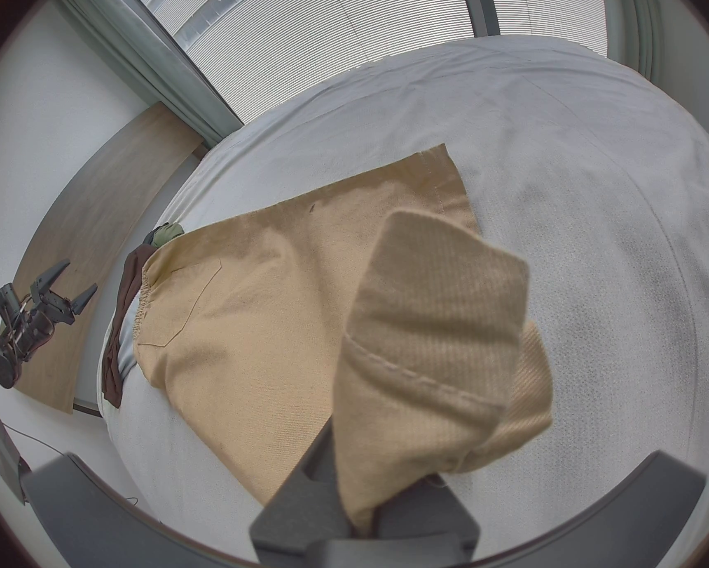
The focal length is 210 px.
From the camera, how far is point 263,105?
922mm

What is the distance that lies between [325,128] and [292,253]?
292 mm

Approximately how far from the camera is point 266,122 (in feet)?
2.177

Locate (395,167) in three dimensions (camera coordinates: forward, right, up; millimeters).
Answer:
(159, 33, 94)

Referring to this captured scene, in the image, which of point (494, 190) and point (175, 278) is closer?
point (494, 190)

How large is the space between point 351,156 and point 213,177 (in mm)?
524

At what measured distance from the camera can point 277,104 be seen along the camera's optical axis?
922 millimetres

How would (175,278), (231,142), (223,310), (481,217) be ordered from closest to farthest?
(481,217), (223,310), (175,278), (231,142)

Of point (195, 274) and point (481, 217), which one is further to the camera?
point (195, 274)

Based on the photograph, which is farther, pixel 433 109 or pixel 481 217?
pixel 433 109

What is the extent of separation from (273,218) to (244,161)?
0.399 meters

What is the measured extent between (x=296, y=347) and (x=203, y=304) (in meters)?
0.138

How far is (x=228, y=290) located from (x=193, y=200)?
1.790 ft

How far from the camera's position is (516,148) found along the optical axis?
141mm

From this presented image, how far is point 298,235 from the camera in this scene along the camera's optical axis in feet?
0.652

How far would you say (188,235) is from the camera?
0.251 meters

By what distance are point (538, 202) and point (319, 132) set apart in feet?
1.199

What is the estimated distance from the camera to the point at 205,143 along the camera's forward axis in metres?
0.993

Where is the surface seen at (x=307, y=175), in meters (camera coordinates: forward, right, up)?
(0.266, -0.064, 0.144)

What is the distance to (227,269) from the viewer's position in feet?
0.742

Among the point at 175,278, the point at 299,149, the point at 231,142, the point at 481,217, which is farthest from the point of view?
the point at 231,142

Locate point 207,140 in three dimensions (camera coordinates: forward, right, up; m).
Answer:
(0.981, -0.884, 0.852)

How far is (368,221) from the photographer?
161 millimetres
